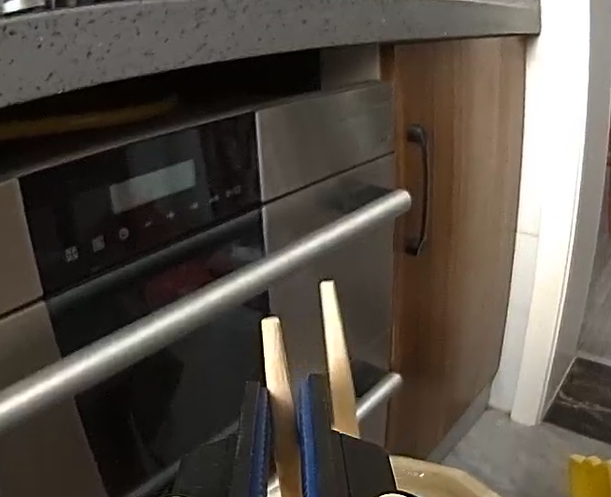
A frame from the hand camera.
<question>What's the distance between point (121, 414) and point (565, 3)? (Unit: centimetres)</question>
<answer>Around 83.6 cm.</answer>
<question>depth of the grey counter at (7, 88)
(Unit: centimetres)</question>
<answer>Around 24.0 cm.</answer>
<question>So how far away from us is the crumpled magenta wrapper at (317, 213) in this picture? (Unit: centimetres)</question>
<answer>I can't answer that: there isn't a crumpled magenta wrapper in the photo.</answer>
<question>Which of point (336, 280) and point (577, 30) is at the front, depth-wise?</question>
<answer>Point (336, 280).</answer>
